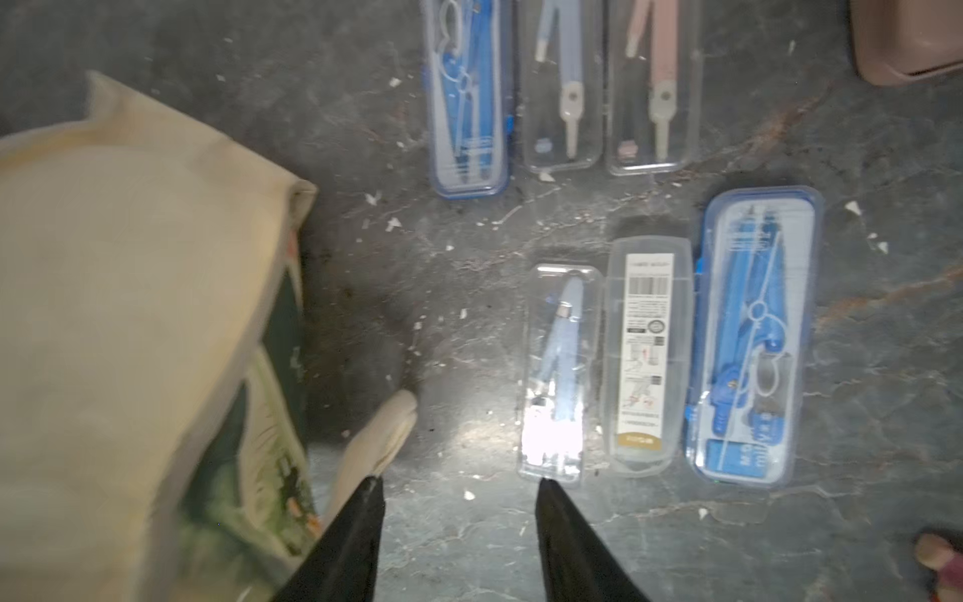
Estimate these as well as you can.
<question>How far in front of the tool tip does the blue case near x=755, y=334 sit along the gripper's pointing direction, ignoring sideways offset?
A) 7 centimetres
B) 5 centimetres
C) 10 centimetres</question>
<answer>C</answer>
<question>How far does the arm still need to advance before the fingertips are even with the labelled case near x=648, y=354?
A) 27 centimetres
B) 17 centimetres
C) 43 centimetres
D) 11 centimetres</question>
<answer>D</answer>
<question>Relative to the gripper, how far over to the left or right is the blue case near x=755, y=334?
A) right 16 centimetres
B) left 16 centimetres</question>
<answer>A</answer>
<question>L/R offset to the labelled case near x=648, y=354 from the tips?
A) right 11 centimetres
B) left 11 centimetres</question>
<answer>A</answer>
